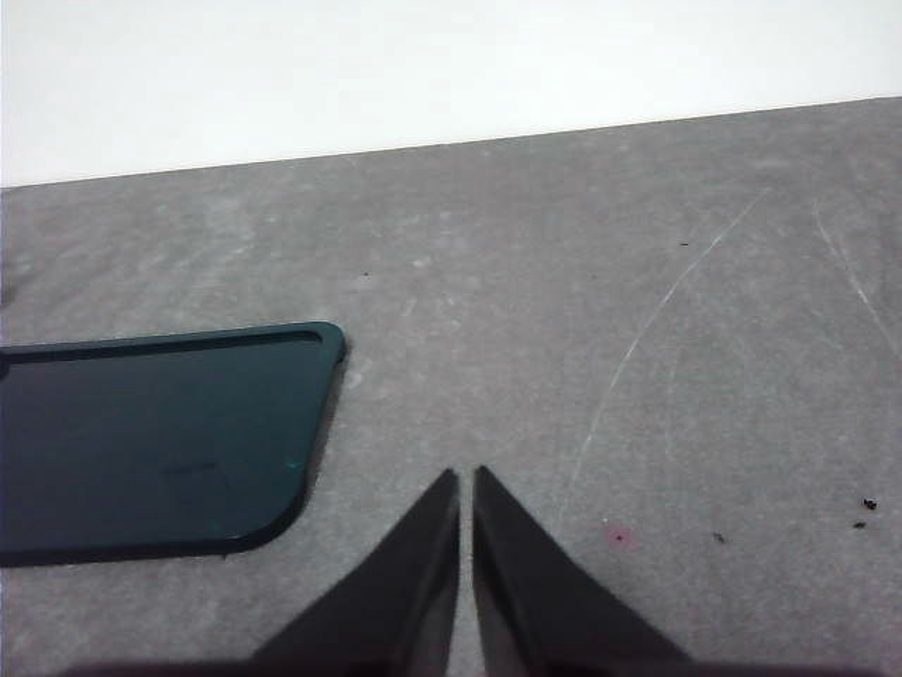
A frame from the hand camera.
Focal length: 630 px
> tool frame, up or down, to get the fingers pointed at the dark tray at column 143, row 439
It's down in the gripper's frame.
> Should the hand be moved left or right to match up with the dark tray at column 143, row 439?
The answer is left.
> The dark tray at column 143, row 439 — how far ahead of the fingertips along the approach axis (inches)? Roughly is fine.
Around 7 in forward.
